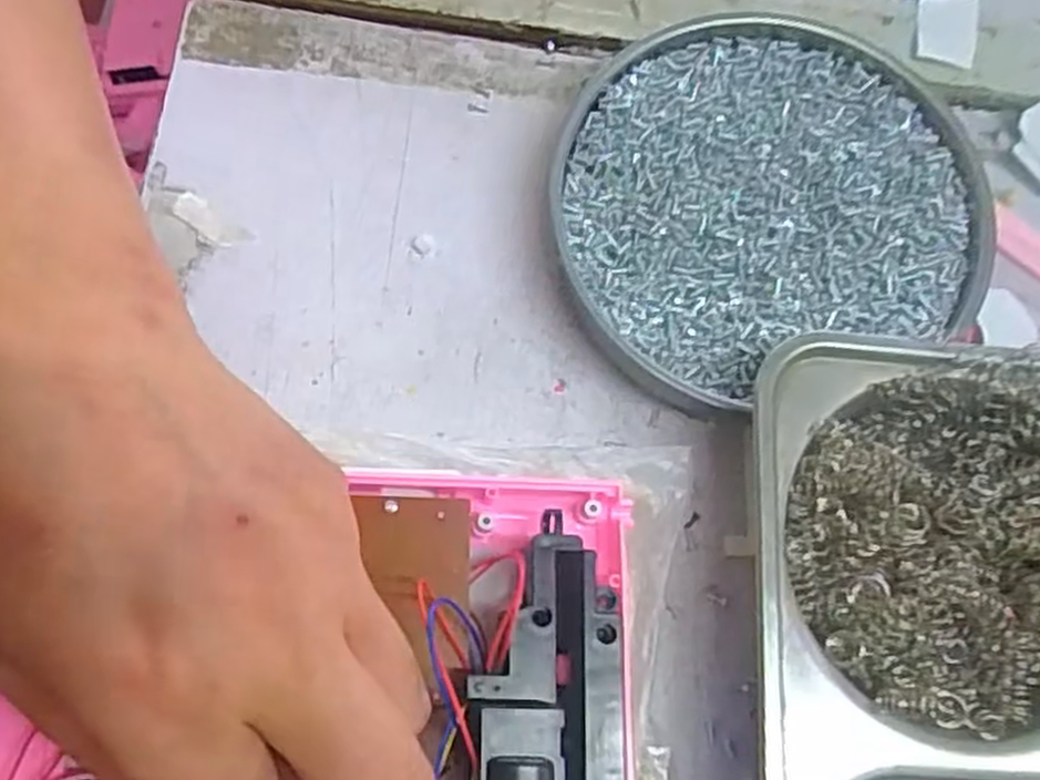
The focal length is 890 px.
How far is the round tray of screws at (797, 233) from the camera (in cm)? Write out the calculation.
Opposite edges: (549, 213), (993, 213)
Physical size ≈ 14.4 cm
Size in the image = 993 - 549 = 444 px
Depth = focal length · physical size / size in the image = 890 · 14.4 / 444 = 28.9 cm
